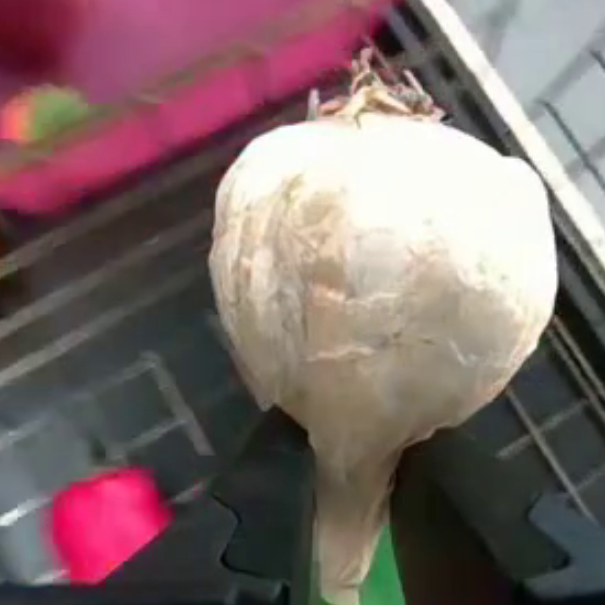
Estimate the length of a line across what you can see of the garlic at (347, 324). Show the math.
True size ≈ 3.7 cm
Endpoints: (214, 233), (474, 410)
Apparent size = √((474 − 214)² + (410 − 233)²) = 315 px
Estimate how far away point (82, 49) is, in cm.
29.3
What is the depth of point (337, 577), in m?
0.110
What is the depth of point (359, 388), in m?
0.080
